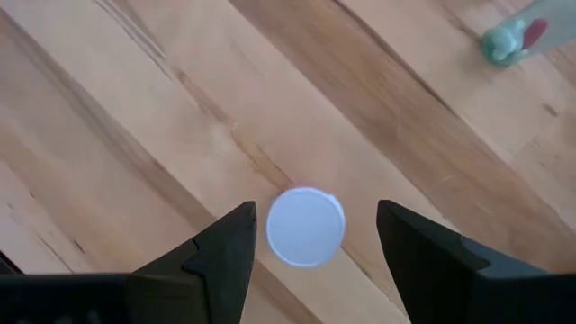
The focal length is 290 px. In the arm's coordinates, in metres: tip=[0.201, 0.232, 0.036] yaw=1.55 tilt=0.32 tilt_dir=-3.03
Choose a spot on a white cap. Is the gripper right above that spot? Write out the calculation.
White cap: pixel (307, 220)
Spot straight below the gripper: (321, 211)
Error right in the picture: about -0.005 m
Error up in the picture: about 0.001 m
Picture right, in the arm's axes = (cos(yaw), sin(yaw)) = (cos(1.55), sin(1.55)) = (0.021, 1.000)
Picture up, in the arm's axes = (-sin(yaw), cos(yaw)) = (-1.000, 0.021)
Move = error right * picture right + error up * picture up = -0.005 * (0.021, 1.000) + 0.001 * (-1.000, 0.021) = (-0.001, -0.005) m
Goal = tip + move = (0.201, 0.232) + (-0.001, -0.005) = (0.200, 0.227) m
Length of the move = sqrt((-0.001)^2 + (-0.005)^2) = 0.005 m
Lined up (within 0.02 m)? 0.005 < 0.02, so yes
